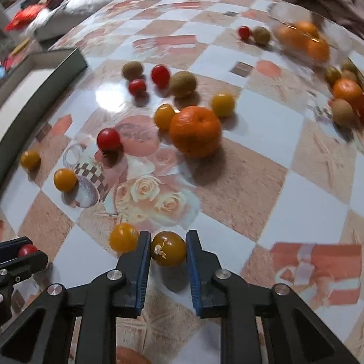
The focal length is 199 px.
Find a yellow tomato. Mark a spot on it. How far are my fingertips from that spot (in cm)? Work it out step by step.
Where the fingertips would meet: at (168, 242), depth: about 12.9 cm
Yellow tomato: at (168, 248), depth: about 10.7 cm
Ahead = object depth - fingertip depth = 10.7 - 12.9 = -2.2 cm
Right of the fingertips: about 0.0 cm
Down from the fingertips: about -0.2 cm
Total distance = sqrt(ahead^2 + right^2 + down^2) = sqrt((-2.2)^2 + 0.0^2 + (-0.2)^2) = 2.2 cm
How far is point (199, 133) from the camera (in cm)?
12.6
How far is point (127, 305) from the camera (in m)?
0.062
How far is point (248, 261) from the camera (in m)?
0.121
